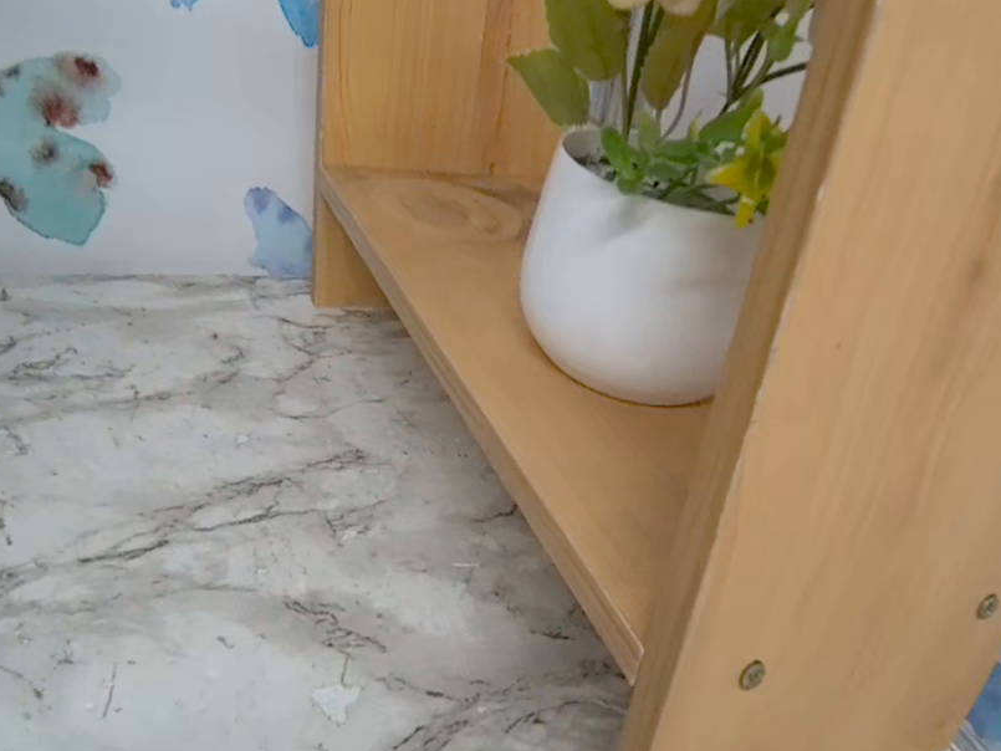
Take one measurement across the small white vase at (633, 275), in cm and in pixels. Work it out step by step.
Physical size ≈ 6.6 cm
Edge pixels: (596, 389), (658, 201)
Size in the image = √((658 − 596)² + (389 − 201)²) = 198 px
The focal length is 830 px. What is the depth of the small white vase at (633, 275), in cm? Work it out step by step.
Distance from the camera = focal length × physical size ÷ size in the image = 830 × 6.6 ÷ 198 = 27.7 cm
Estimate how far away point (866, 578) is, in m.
0.22
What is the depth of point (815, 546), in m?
0.20
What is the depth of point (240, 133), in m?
0.48
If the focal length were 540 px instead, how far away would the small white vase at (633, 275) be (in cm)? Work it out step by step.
Distance from the camera = focal length × physical size ÷ size in the image = 540 × 6.6 ÷ 198 = 18.0 cm
